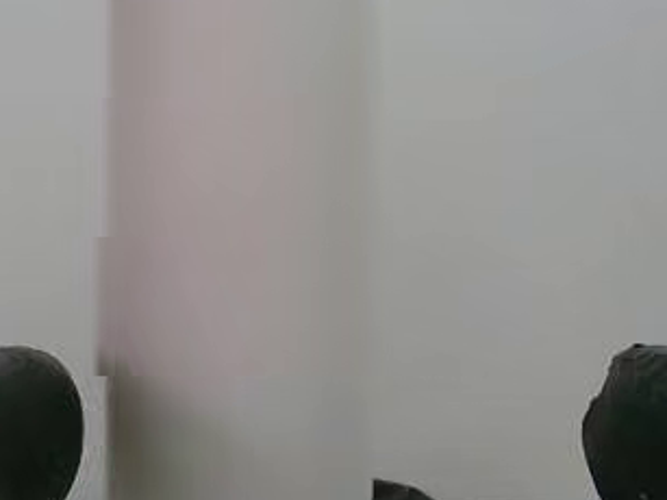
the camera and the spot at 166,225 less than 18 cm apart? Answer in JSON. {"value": true}
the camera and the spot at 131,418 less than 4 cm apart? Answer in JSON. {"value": false}
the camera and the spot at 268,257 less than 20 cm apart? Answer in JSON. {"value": true}
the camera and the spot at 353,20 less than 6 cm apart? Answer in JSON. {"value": false}
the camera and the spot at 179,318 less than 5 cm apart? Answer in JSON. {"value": false}
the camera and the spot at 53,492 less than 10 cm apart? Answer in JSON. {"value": true}
